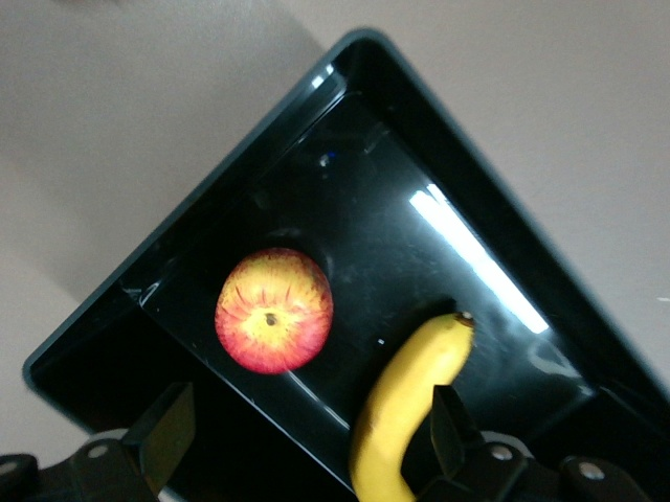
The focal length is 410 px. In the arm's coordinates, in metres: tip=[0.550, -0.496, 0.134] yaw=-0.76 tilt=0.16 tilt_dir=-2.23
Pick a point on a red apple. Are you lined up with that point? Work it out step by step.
Red apple: pixel (275, 310)
Where the gripper would land: (317, 338)
Offset right in the picture ≈ -0.023 m
Offset up in the picture ≈ 0.018 m
Picture right, in the arm's axes = (cos(yaw), sin(yaw)) = (cos(-0.76), sin(-0.76)) = (0.725, -0.689)
Picture up, in the arm's axes = (-sin(yaw), cos(yaw)) = (0.689, 0.725)
Move = offset right × picture right + offset up × picture up = -0.023 × (0.725, -0.689) + 0.018 × (0.689, 0.725) = (-0.004, 0.029) m
New position = tip + move = (0.550, -0.496) + (-0.004, 0.029) = (0.546, -0.467) m
Length of the move = √((-0.004)² + 0.029²) = 0.029 m
Lined up (within 0.02 m)? 0.029 ≥ 0.02, so no
